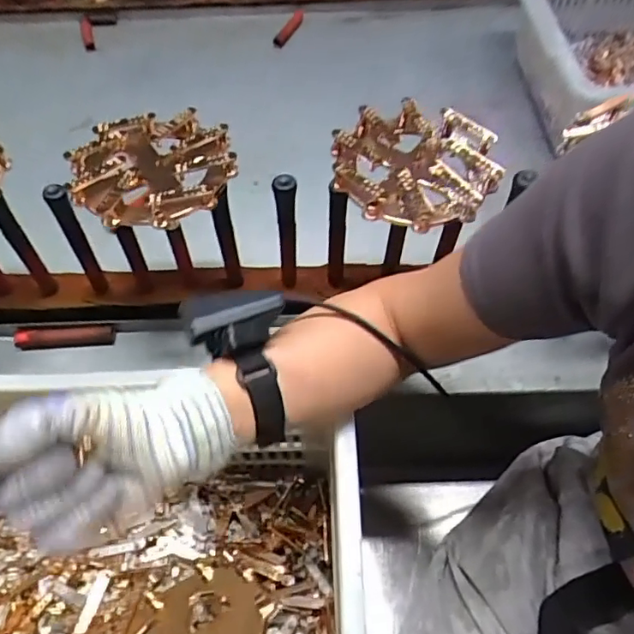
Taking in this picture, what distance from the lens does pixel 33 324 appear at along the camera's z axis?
587 mm

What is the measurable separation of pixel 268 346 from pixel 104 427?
0.127 metres

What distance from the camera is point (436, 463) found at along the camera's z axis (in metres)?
0.670

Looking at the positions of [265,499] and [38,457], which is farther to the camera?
[265,499]

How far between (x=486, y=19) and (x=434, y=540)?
73.9 cm

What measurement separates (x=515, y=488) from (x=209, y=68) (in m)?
0.803

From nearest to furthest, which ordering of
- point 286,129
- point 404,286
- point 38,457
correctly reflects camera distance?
point 38,457 < point 404,286 < point 286,129

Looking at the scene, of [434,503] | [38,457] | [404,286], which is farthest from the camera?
[434,503]

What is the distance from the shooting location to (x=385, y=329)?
0.429 m

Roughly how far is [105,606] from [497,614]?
1.188 ft

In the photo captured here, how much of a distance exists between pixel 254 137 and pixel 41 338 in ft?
1.958

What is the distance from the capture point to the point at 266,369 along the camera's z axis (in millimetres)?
382

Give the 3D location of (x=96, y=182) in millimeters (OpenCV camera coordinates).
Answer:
(-181, -110, 456)

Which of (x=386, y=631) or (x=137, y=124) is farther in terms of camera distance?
(x=386, y=631)

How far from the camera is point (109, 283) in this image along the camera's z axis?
0.595 metres

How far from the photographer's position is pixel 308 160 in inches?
42.12

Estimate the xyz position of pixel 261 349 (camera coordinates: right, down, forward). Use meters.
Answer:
(-0.039, 0.023, 0.389)

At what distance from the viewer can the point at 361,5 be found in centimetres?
87.0

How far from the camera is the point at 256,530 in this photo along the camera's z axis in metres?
0.597

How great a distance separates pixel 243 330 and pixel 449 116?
264 mm

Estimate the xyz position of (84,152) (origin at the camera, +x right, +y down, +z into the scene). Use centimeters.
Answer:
(-19.6, -13.9, 46.7)

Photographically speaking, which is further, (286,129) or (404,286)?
(286,129)

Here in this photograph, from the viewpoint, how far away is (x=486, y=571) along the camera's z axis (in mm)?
485
